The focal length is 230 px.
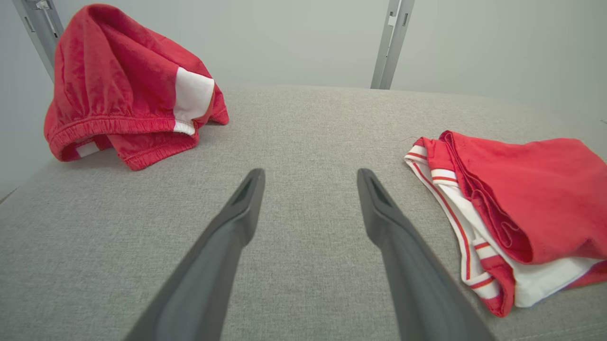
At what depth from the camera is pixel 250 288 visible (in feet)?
0.569

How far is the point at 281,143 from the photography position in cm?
29.7

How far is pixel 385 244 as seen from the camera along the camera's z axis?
0.077 m

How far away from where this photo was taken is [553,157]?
25.5 centimetres

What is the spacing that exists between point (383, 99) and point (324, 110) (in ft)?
0.455

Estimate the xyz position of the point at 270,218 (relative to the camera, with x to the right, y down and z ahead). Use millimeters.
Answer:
(-30, 51, 214)

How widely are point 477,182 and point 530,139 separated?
0.791 feet

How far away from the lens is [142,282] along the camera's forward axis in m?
0.169

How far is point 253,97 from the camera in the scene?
414mm

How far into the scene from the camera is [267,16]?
2.202ft

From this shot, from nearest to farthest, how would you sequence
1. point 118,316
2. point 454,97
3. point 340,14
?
point 118,316, point 454,97, point 340,14

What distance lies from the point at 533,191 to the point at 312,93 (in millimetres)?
357

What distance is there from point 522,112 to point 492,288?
43.5cm

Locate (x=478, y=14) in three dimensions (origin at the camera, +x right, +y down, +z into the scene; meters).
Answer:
(0.545, -0.461, 0.690)

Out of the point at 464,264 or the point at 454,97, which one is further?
the point at 454,97

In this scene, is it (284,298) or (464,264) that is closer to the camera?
(284,298)

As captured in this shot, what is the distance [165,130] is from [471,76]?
0.975 m

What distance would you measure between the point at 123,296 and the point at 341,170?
0.728 ft

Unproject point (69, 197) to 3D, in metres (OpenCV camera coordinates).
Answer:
(-0.231, 0.035, 0.219)

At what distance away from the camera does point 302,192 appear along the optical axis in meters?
0.238

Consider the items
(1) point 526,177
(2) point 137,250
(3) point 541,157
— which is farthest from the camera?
(3) point 541,157

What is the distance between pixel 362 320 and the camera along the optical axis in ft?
0.548

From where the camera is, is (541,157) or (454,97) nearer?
(541,157)
